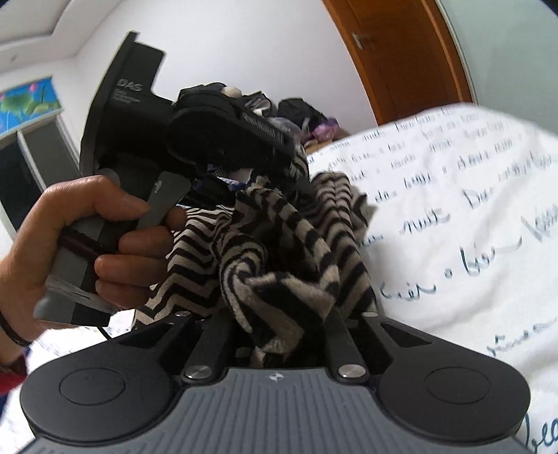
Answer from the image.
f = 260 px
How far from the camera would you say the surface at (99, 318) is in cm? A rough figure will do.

14 cm

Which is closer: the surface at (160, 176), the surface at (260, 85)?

The surface at (160, 176)

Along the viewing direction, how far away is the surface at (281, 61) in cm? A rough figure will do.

182 cm

